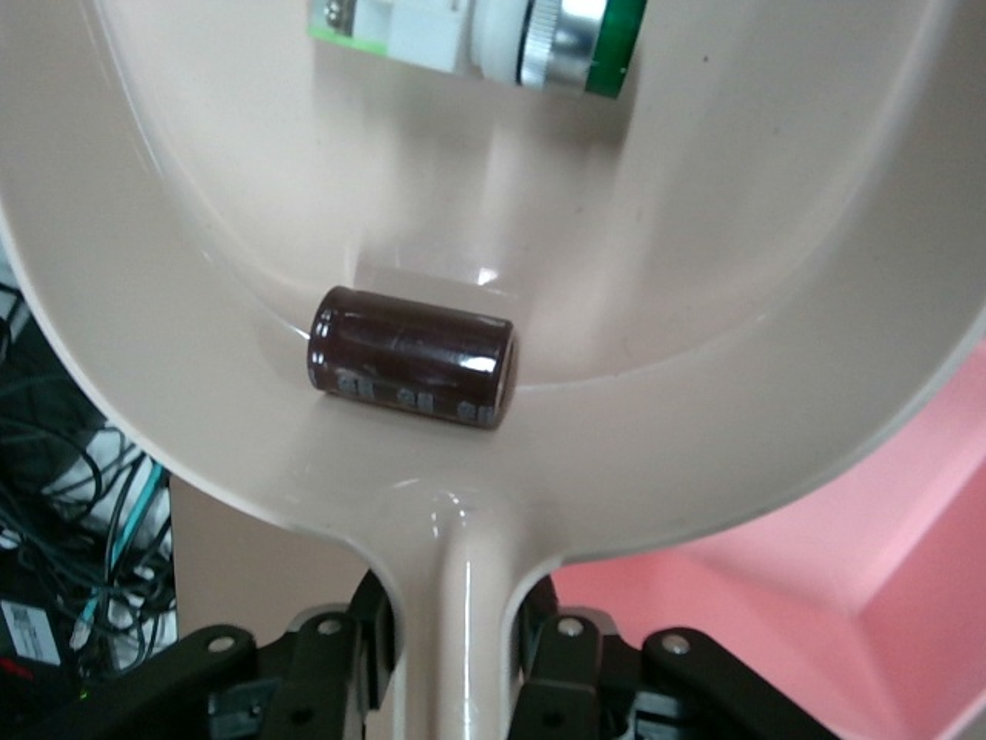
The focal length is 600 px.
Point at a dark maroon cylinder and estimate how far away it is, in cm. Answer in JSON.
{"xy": [412, 355], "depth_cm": 16.9}
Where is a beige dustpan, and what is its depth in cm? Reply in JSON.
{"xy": [769, 307], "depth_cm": 16.8}
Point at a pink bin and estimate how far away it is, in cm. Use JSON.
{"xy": [801, 618], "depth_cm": 41.6}
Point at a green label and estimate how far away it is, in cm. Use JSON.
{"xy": [617, 47], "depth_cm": 13.7}
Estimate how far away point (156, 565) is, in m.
0.563
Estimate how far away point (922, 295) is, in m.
0.132
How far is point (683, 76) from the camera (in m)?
0.160
